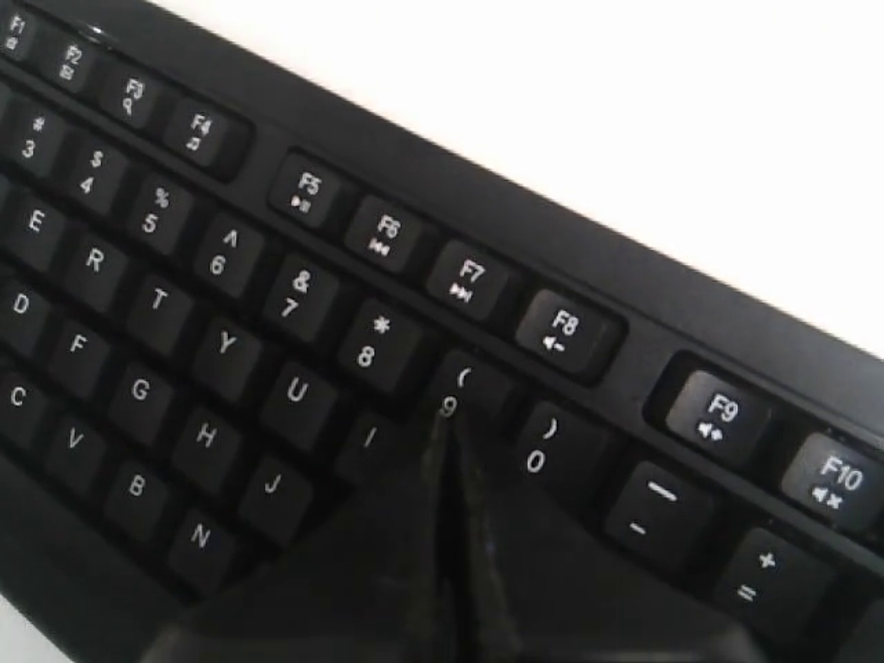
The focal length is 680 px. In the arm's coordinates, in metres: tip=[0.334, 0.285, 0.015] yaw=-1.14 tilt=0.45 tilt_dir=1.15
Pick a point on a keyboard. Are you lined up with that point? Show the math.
Keyboard: at (250, 272)
Where the gripper would land: (460, 484)
Error right in the picture ≈ -0.047 m
Error up in the picture ≈ 0.038 m
Picture right, in the arm's axes = (cos(yaw), sin(yaw)) = (cos(-1.14), sin(-1.14)) = (0.418, -0.909)
Picture up, in the arm's axes = (-sin(yaw), cos(yaw)) = (0.909, 0.418)
Move = error right × picture right + error up × picture up = -0.047 × (0.418, -0.909) + 0.038 × (0.909, 0.418) = (0.015, 0.059) m
Target = tip + move = (0.334, 0.285) + (0.015, 0.059) = (0.349, 0.344) m
Length of the move = √(0.015² + 0.059²) = 0.061 m
Lined up (within 0.02 m)? 0.061 ≥ 0.02, so no
